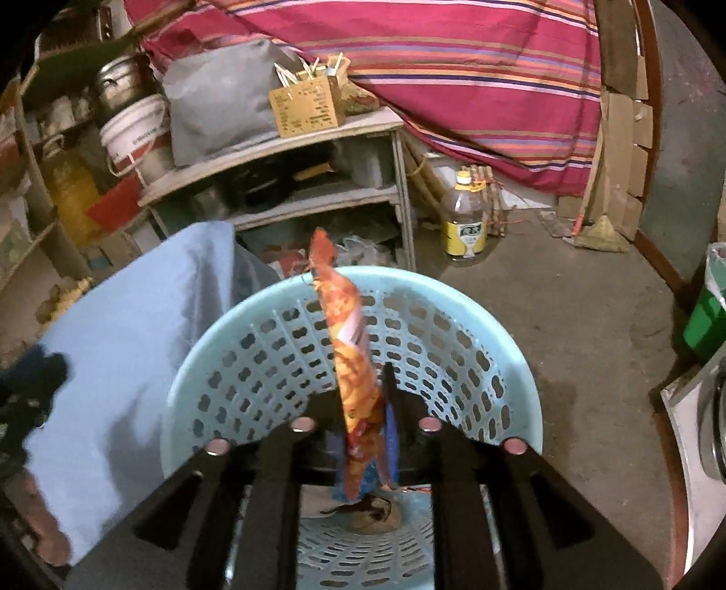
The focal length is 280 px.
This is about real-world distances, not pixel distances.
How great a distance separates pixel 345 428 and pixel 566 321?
36.45 inches

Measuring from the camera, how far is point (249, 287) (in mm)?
409

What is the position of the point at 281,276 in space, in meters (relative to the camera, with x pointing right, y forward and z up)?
(-0.267, 0.874, 0.068)

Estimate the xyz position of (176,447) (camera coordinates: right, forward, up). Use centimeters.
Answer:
(-13.0, 14.0, -10.4)

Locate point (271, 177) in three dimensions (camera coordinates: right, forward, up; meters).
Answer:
(-0.264, 0.712, 0.342)

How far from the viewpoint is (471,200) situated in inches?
33.04

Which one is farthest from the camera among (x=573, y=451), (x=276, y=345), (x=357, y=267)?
(x=573, y=451)

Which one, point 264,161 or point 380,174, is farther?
point 264,161

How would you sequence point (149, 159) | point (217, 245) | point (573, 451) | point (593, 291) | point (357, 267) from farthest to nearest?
point (593, 291) → point (149, 159) → point (573, 451) → point (217, 245) → point (357, 267)

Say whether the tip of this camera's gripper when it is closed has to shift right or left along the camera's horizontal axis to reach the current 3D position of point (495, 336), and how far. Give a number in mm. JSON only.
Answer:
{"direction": "right", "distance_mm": 85}

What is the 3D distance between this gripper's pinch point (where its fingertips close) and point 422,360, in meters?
0.148

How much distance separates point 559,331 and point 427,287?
0.760m

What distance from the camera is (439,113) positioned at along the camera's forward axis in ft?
2.593

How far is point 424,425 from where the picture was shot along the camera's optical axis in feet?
0.255

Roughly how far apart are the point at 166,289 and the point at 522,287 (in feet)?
3.251

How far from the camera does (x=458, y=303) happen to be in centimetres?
19.4

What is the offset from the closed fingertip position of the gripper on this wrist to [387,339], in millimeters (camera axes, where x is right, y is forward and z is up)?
(22, 144, -5)

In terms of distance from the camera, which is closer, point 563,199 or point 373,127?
point 373,127

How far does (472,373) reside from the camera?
0.205m

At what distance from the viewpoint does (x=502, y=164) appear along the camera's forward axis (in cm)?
93.7

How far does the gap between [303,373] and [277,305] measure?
93 millimetres

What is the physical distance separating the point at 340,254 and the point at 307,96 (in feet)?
1.606

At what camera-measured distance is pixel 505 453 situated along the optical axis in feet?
0.203

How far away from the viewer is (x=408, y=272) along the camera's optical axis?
0.723ft

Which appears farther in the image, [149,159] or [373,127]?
[149,159]

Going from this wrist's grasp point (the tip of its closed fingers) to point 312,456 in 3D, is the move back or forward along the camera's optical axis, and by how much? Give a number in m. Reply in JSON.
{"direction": "back", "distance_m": 0.059}

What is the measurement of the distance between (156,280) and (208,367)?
0.247 metres
